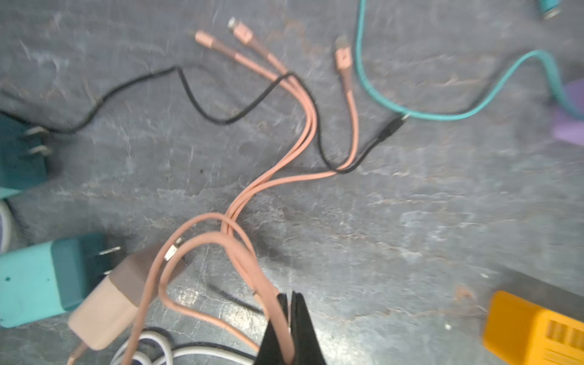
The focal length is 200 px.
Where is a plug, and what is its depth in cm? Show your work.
Position in the image: (106, 312)
Endpoints: (105, 277), (138, 307)
Size in the image = √((138 - 105)² + (307 - 277)²) = 45 px
True size ≈ 2.4 cm
Depth = focal length · true size / size in the image = 200 · 2.4 / 45 = 10.7 cm
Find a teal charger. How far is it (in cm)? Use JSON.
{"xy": [51, 272], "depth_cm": 12.1}
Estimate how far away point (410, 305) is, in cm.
17.0
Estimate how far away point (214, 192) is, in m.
0.16
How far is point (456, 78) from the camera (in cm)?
18.4
